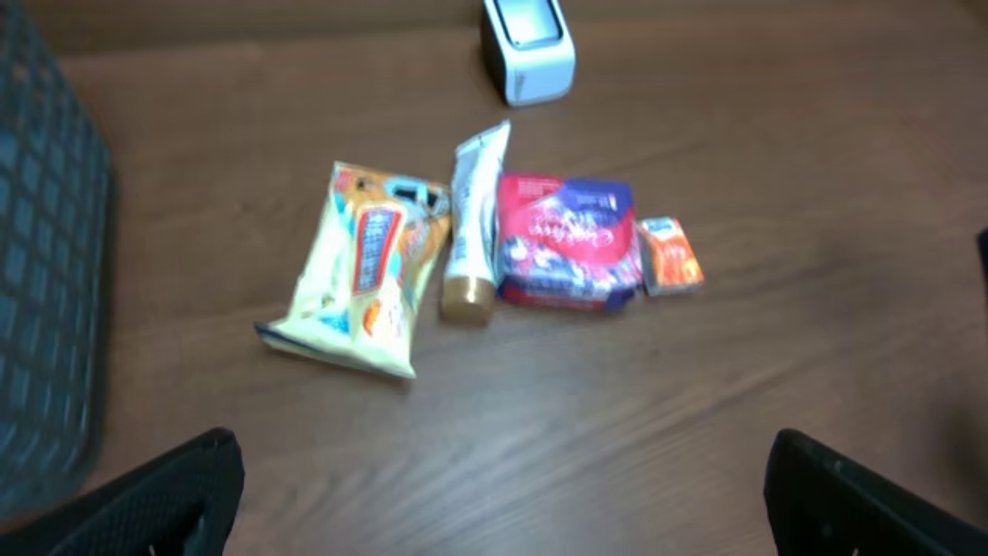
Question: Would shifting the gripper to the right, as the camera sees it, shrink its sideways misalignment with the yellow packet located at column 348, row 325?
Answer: no

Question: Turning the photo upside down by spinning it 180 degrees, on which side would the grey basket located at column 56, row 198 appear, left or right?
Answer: right

